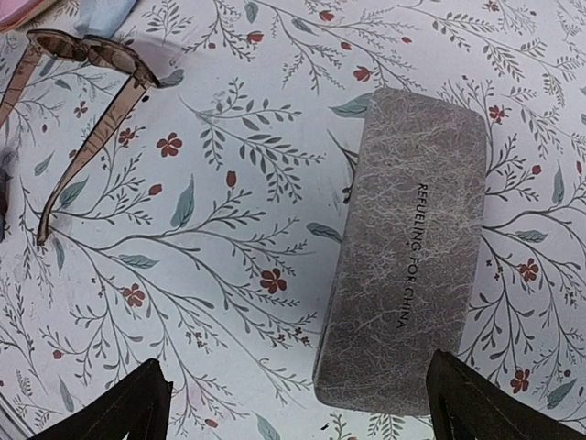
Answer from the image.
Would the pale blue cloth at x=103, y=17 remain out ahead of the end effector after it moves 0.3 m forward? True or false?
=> False
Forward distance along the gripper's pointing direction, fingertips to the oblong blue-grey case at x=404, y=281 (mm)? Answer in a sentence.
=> The remaining forward travel before the fingers are even with the oblong blue-grey case at x=404, y=281 is 44 mm.
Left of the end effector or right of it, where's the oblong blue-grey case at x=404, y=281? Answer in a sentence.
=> From the hand's current position, the oblong blue-grey case at x=404, y=281 is to the right.
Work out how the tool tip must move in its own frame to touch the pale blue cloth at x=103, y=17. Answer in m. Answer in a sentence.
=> In the end effector's own frame, reaching the pale blue cloth at x=103, y=17 takes a move of 0.157 m left, 0.156 m up and 0.176 m forward.
